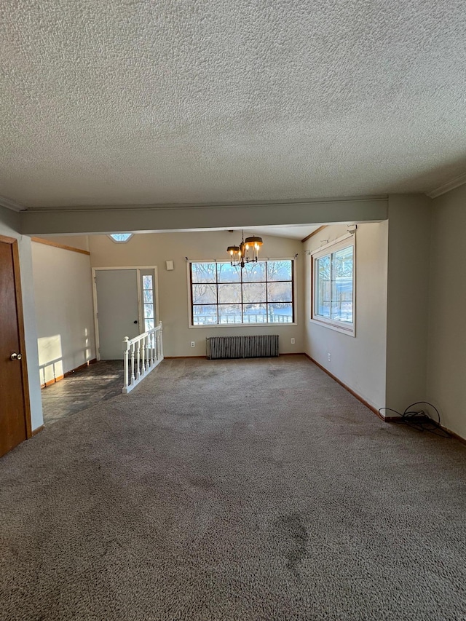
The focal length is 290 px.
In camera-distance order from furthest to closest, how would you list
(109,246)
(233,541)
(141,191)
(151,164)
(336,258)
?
(109,246) → (336,258) → (141,191) → (151,164) → (233,541)

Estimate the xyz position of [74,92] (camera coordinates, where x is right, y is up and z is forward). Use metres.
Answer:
(-0.73, 1.00, 1.34)

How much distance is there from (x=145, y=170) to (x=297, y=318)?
502 cm

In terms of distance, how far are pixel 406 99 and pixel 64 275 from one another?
5.78 m

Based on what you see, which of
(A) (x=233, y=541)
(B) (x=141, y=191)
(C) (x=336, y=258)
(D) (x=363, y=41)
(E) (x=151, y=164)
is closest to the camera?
(D) (x=363, y=41)

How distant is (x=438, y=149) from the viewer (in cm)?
207

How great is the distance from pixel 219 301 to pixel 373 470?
481 cm

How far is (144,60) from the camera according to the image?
1.16m

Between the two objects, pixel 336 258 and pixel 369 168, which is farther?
pixel 336 258

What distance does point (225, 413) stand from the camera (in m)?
3.54

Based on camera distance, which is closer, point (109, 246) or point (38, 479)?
point (38, 479)

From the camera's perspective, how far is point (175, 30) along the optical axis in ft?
3.38

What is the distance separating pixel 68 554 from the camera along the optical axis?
165 cm

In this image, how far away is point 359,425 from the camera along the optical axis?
10.3 ft

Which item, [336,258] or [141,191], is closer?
[141,191]

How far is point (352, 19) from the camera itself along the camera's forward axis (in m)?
1.01

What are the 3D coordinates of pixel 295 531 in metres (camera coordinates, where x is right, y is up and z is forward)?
(0.38, -1.34, 1.77)

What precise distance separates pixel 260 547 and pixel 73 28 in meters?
2.52

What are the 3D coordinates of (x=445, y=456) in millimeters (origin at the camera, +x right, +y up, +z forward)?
(1836, -1260, 2521)

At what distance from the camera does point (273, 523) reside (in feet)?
6.00

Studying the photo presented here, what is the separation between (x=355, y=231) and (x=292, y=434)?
271cm

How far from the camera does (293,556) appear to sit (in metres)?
1.60

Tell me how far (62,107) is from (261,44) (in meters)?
1.02
